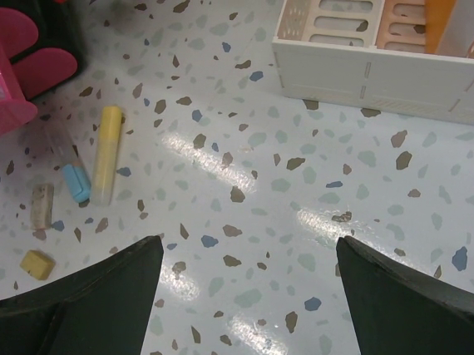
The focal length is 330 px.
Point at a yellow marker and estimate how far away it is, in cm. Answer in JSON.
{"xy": [112, 115], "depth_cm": 38.0}
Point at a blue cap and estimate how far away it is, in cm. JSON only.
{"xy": [75, 176], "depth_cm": 37.6}
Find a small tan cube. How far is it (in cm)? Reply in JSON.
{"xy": [37, 263], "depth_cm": 36.7}
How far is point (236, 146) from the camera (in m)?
0.359
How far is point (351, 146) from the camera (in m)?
0.332
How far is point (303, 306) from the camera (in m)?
0.311
